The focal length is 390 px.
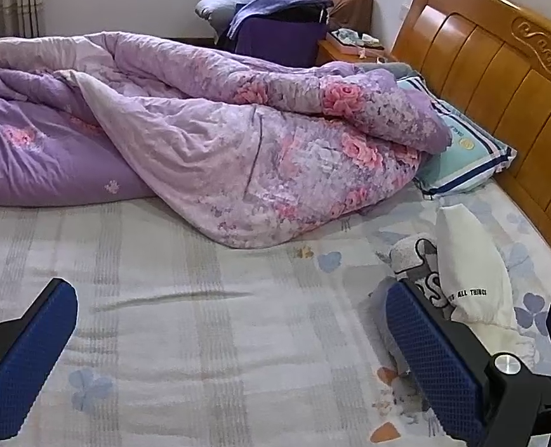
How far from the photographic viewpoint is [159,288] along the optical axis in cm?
81.0

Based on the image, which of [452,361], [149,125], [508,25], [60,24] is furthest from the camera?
[60,24]

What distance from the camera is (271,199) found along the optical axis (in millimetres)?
972

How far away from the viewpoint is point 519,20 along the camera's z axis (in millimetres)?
1139

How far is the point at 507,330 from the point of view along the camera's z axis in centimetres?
70.7

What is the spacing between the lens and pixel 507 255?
105.9cm

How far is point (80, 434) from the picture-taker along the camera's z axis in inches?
21.54

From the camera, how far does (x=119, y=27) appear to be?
2.823 m

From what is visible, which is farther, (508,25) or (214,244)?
(508,25)

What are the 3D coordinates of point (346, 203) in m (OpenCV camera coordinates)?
(0.186, -0.050, 1.003)

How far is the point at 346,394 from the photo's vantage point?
0.711 m

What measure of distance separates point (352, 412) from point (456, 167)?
905mm

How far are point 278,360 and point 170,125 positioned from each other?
0.660m

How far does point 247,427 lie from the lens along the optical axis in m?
0.633

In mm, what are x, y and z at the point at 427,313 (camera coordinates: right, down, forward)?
(44, 27, 105)

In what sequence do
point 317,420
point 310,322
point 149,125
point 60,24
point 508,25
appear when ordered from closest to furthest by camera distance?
point 317,420, point 310,322, point 149,125, point 508,25, point 60,24

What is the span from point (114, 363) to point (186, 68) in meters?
0.994

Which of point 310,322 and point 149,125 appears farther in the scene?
point 149,125

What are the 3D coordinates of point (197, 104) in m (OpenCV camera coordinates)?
(-0.225, -0.347, 1.083)

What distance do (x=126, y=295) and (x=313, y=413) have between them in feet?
1.479

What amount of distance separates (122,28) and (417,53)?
2.452 metres

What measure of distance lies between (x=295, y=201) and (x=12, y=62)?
1.159 m

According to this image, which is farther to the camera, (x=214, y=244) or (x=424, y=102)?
(x=424, y=102)
